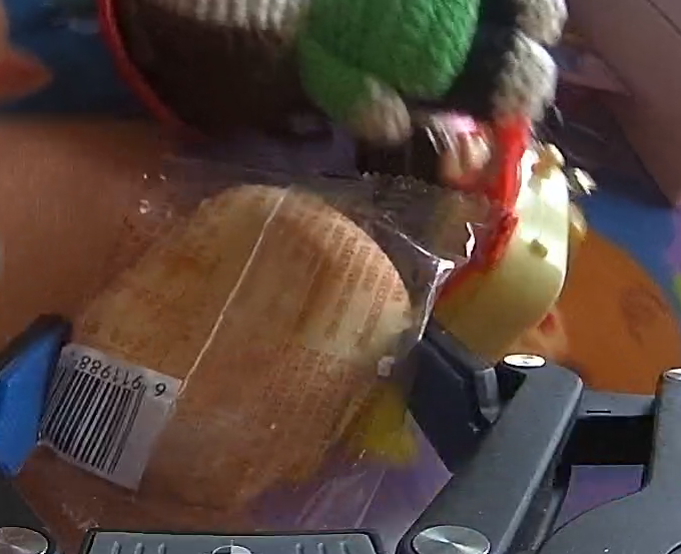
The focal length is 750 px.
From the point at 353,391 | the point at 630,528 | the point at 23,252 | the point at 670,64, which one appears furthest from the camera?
the point at 670,64

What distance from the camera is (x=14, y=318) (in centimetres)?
17.0

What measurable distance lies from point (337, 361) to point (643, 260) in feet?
0.522

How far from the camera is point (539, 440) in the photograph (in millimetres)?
85

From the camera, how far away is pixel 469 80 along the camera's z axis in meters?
0.183

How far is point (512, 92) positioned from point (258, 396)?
0.108m

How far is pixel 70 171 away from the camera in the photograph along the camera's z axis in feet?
0.675

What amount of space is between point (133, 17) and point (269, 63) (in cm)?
4.0

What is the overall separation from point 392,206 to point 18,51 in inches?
6.52

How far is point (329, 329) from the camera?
0.123 m

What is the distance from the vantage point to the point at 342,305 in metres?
0.125

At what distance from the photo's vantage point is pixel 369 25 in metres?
0.182

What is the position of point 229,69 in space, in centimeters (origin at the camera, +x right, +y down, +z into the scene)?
(-2.9, -5.6, 19.4)

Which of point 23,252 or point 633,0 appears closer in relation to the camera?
point 23,252

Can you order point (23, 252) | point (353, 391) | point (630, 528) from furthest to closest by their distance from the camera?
point (23, 252)
point (353, 391)
point (630, 528)

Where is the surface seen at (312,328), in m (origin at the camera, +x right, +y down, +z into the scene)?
(-0.004, 0.008, 0.122)

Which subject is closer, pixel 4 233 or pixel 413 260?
pixel 413 260

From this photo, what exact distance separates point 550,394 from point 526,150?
0.335 ft

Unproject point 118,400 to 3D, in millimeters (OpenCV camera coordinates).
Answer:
(-35, 20, 115)

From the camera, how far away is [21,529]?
0.064m

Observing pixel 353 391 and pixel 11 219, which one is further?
pixel 11 219

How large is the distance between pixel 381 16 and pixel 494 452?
0.425ft

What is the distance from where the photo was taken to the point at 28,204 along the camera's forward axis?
0.637 ft
